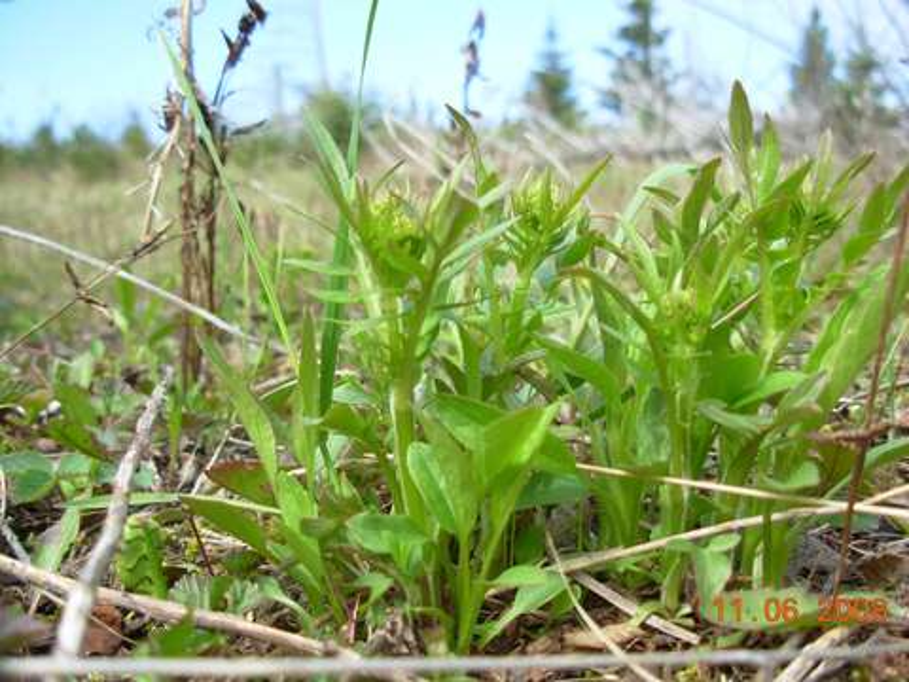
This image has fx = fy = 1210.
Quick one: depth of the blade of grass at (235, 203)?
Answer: Approximately 41.9 cm
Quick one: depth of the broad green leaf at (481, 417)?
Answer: Approximately 36.9 cm
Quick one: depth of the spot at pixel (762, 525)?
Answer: Approximately 37.5 cm
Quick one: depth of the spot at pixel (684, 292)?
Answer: Approximately 35.6 cm
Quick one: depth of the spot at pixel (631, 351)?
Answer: Approximately 40.0 cm
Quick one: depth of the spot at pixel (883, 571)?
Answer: Approximately 39.1 cm
